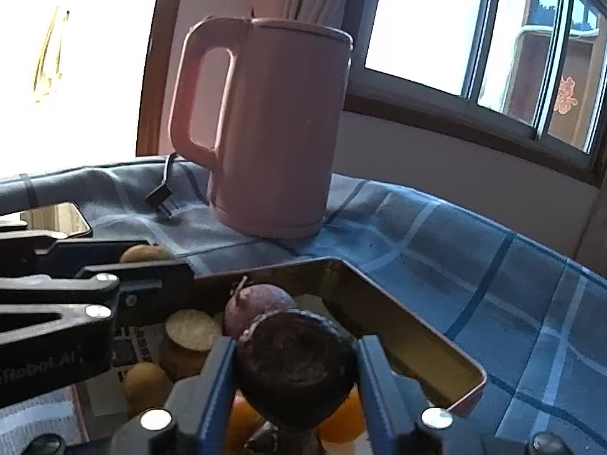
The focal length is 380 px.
For my lab report, what is the width of the dark wrinkled fruit at pixel (296, 362)? A rough figure will do.
around 4 cm
How far is the dark wrinkled fruit at pixel (296, 362) from where the picture was taken? A rough figure will do.
around 11 cm
Work out how far the dark wrinkled fruit at pixel (296, 362) is from the reddish-purple fruit at pixel (254, 300). A rough figure will do.
around 10 cm
